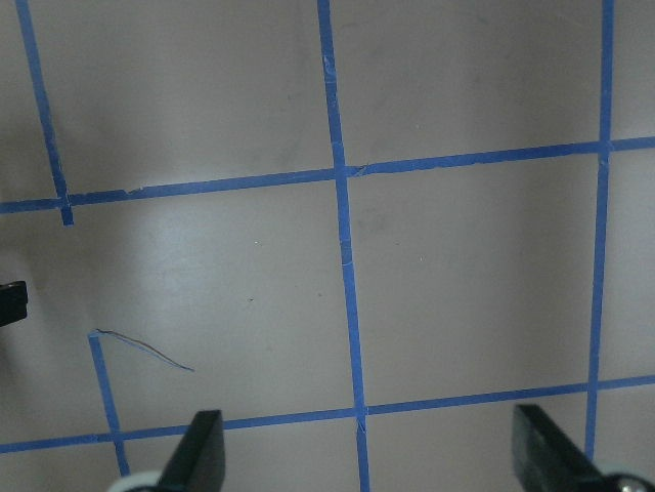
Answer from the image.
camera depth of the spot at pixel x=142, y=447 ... 48.2 centimeters
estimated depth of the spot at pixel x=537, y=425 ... 12.9 centimeters
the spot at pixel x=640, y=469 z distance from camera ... 51.3 centimeters
